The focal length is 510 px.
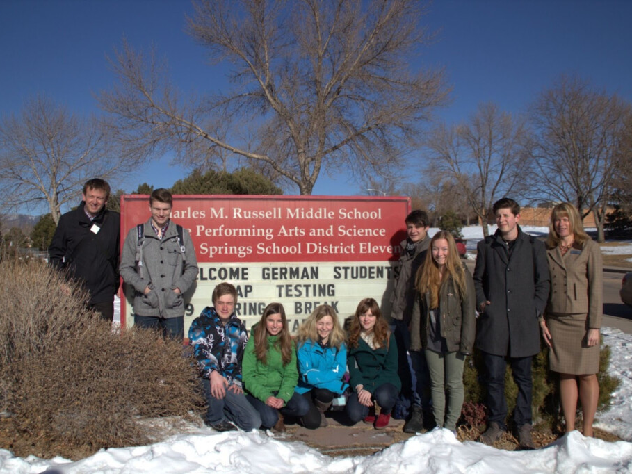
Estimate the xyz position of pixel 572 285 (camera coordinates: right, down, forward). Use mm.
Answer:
(1949, 372, 3900)

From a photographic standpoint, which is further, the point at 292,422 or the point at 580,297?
the point at 292,422

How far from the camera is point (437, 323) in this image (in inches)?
164

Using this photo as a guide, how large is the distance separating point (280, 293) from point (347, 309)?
76 centimetres

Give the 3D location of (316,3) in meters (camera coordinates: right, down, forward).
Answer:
(0.00, -8.04, 17.72)

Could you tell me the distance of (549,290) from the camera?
4037mm

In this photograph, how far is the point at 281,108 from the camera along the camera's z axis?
18.2 metres

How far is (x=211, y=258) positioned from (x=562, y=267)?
340cm

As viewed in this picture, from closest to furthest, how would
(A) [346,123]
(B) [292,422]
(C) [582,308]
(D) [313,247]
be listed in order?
(C) [582,308], (B) [292,422], (D) [313,247], (A) [346,123]

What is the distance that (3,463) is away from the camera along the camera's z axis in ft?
10.4

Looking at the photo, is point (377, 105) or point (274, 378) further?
point (377, 105)

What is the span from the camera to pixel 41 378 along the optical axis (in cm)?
363

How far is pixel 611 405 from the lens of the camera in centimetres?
457

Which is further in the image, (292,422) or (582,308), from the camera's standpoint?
(292,422)

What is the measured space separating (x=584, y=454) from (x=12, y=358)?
416cm

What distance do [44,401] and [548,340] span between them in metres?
3.78

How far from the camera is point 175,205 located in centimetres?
546

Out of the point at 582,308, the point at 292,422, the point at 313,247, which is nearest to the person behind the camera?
the point at 582,308

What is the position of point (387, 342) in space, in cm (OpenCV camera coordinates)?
(65, 95, 464)

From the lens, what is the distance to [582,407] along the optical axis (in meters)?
4.08

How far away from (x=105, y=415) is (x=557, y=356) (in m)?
3.38

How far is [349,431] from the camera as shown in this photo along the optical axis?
4.41 m

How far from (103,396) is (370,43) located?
663 inches
